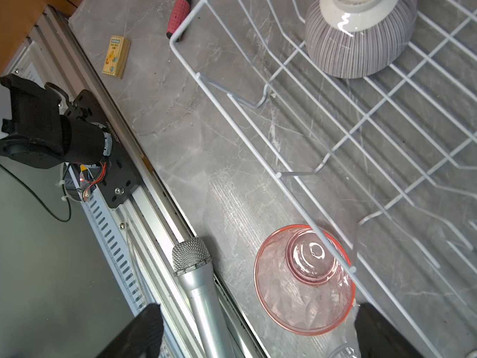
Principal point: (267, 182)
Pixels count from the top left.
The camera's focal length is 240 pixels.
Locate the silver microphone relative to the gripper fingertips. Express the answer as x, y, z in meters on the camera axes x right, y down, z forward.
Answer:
(-0.084, 0.041, 0.192)
